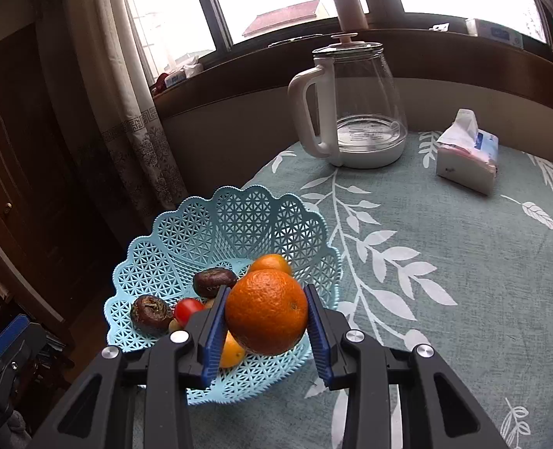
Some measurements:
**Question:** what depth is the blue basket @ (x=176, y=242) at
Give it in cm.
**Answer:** 25.9 cm.

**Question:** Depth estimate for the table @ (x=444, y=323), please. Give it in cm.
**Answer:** 14.9 cm.

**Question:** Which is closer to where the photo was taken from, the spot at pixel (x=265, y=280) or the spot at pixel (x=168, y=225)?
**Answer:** The spot at pixel (x=265, y=280).

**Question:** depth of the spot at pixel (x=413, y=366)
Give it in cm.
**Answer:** 6.0 cm.

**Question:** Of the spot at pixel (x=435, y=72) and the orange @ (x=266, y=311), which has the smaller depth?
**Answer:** The orange @ (x=266, y=311).

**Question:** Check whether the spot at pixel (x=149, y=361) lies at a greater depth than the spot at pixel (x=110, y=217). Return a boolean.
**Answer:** False

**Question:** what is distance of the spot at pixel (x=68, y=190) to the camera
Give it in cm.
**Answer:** 110.2 cm.

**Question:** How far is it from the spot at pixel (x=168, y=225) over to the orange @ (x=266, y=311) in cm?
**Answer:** 20.6 cm.

